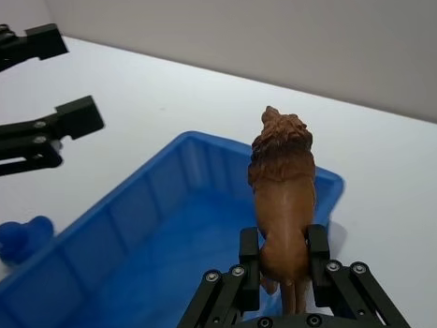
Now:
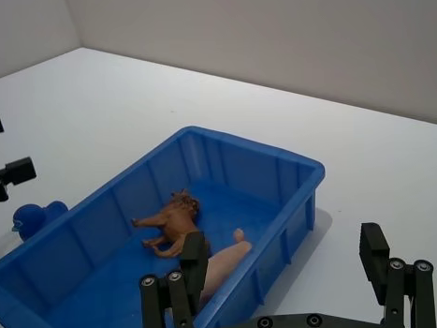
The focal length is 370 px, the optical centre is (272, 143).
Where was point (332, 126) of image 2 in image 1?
[336, 127]
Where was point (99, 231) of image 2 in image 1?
[94, 253]
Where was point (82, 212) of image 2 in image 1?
[76, 233]
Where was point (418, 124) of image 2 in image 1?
[425, 125]
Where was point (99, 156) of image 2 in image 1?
[85, 161]
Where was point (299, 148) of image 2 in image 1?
hidden
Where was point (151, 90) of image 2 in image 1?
[137, 85]
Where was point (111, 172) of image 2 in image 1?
[99, 179]
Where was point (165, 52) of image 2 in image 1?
[150, 44]
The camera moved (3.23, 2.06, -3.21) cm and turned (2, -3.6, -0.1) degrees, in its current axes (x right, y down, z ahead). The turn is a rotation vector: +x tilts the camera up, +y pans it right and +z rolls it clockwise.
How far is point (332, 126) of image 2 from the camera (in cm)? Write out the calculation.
Match in image 1: (336, 127)
Lens distortion: small
Corrected for the turn = (336, 127) rotated by (-2, 3.6, 0.1) degrees = (360, 140)
Parallax in x = 360 - 332 = 28 px
Pixels from centre = 360 - 272 = 88 px
Depth = (focal length * move right - pixels from centre * move ahead) / parallax = (370 * 3.23 - 88 * (-3.21)) / 28 = (1195.1 - (-282.48)) / 28 = 1477.58 / 28 = 52.8 cm
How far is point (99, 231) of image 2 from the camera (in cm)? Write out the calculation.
Match in image 1: (94, 253)
Lens distortion: small
Corrected for the turn = (94, 253) rotated by (-2, 3.6, 0.1) degrees = (120, 264)
Parallax in y = 264 - 231 = 33 px
Pixels from centre = 264 - 143 = 121 px
Depth = (focal length * move down - pixels from centre * move ahead) / parallax = (370 * 2.06 - 121 * (-3.21)) / 33 = (762.2 - (-388.41)) / 33 = 1150.61 / 33 = 34.9 cm
